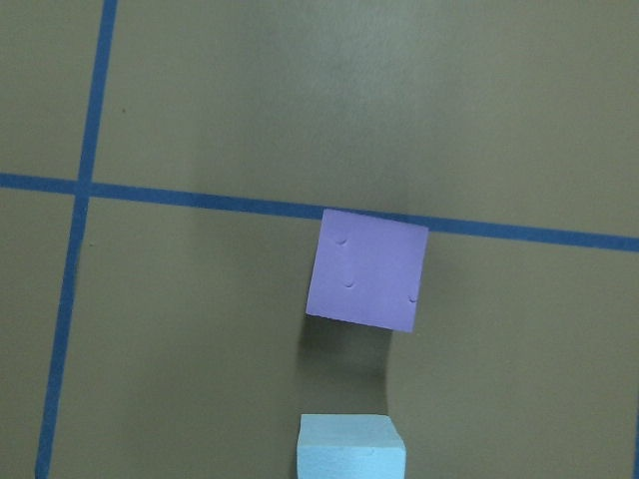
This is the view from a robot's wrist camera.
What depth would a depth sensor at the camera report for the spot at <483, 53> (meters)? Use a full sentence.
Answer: In this image, the depth of the spot at <483, 53> is roughly 0.330m.
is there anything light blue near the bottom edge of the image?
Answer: yes, there is
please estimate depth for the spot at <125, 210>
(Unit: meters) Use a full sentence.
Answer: The depth of the spot at <125, 210> is 0.320m.
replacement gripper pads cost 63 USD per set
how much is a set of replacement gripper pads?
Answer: A set of replacement gripper pads costs 63 USD.
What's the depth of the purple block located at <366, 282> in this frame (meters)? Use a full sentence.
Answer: The scene depth at the purple block located at <366, 282> is 0.259m.
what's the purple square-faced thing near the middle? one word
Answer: block
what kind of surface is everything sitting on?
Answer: A plain greyish-tan flat surface marked with blue lines.
